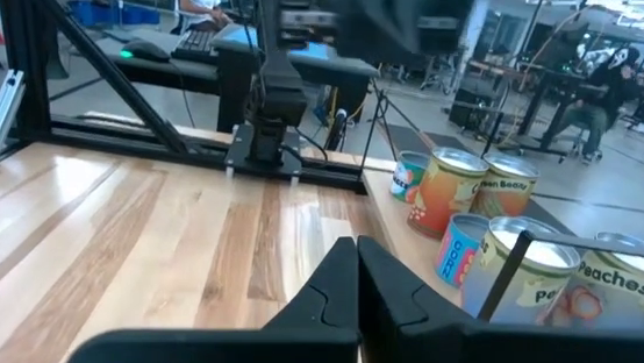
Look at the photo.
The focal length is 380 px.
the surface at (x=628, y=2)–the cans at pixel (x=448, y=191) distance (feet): 15
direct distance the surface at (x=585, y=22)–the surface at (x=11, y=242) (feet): 16
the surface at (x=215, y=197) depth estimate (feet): 2
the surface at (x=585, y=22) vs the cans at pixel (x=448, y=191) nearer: cans at pixel (x=448, y=191)
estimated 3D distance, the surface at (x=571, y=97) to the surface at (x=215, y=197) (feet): 15
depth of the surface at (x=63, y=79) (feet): 11
